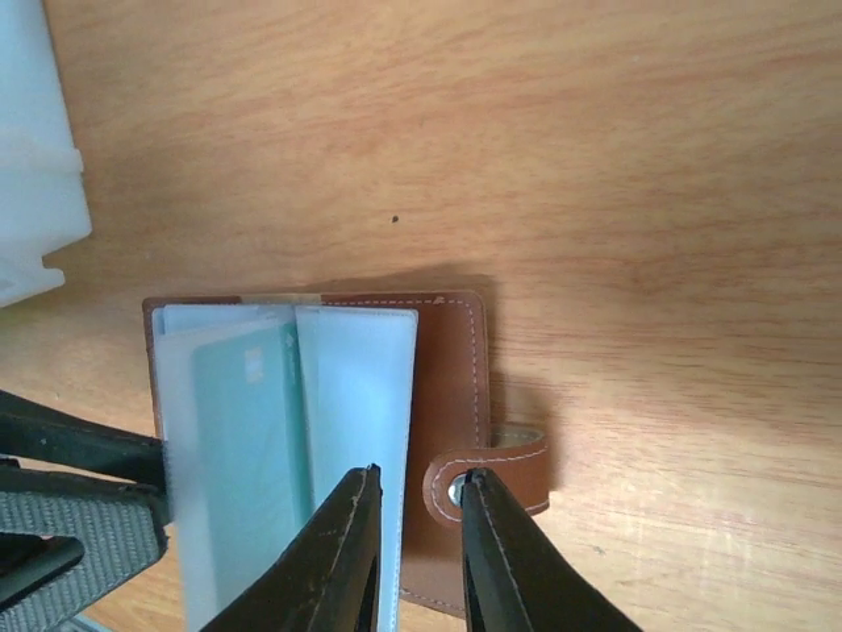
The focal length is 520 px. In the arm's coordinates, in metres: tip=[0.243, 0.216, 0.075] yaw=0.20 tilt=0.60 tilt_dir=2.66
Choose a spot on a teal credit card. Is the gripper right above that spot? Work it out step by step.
Teal credit card: pixel (246, 375)
Spot straight below the gripper: (526, 410)
Error right in the image ≈ -0.073 m
Error up in the image ≈ 0.010 m
Image right, in the arm's axes = (cos(yaw), sin(yaw)) = (cos(0.20), sin(0.20)) = (0.980, 0.199)
Image up, in the arm's axes = (-sin(yaw), cos(yaw)) = (-0.199, 0.980)
Move = error right × image right + error up × image up = -0.073 × (0.980, 0.199) + 0.010 × (-0.199, 0.980) = (-0.074, -0.005) m
New position = tip + move = (0.243, 0.216) + (-0.074, -0.005) = (0.169, 0.211) m
Length of the move = √((-0.074)² + (-0.005)²) = 0.074 m
Lined up (within 0.02 m)? 0.074 ≥ 0.02, so no
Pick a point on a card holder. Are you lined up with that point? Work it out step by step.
Card holder: pixel (454, 437)
Spot straight below the gripper: (526, 410)
Error right in the image ≈ -0.022 m
Error up in the image ≈ -0.011 m
Image right, in the arm's axes = (cos(yaw), sin(yaw)) = (cos(0.20), sin(0.20)) = (0.980, 0.199)
Image up, in the arm's axes = (-sin(yaw), cos(yaw)) = (-0.199, 0.980)
Move = error right × image right + error up × image up = -0.022 × (0.980, 0.199) + (-0.011) × (-0.199, 0.980) = (-0.019, -0.015) m
New position = tip + move = (0.243, 0.216) + (-0.019, -0.015) = (0.224, 0.201) m
Length of the move = √((-0.019)² + (-0.015)²) = 0.024 m
Lined up (within 0.02 m)? 0.024 ≥ 0.02, so no
